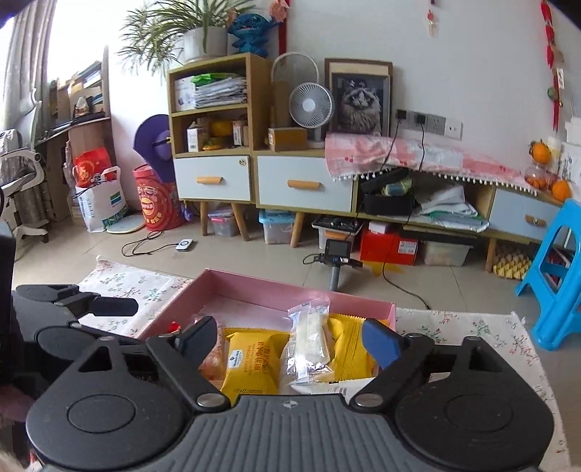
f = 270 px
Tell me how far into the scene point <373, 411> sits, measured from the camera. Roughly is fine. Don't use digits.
five centimetres
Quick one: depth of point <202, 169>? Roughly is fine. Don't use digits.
one hundred three centimetres
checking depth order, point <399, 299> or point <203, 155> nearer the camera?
point <399, 299>
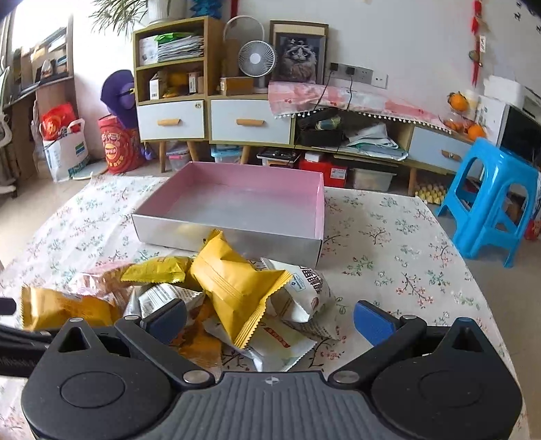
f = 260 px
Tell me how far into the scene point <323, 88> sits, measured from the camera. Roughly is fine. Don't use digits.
one hundred three centimetres
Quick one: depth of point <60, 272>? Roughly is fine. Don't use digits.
twenty-seven centimetres
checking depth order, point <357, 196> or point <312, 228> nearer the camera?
point <312, 228>
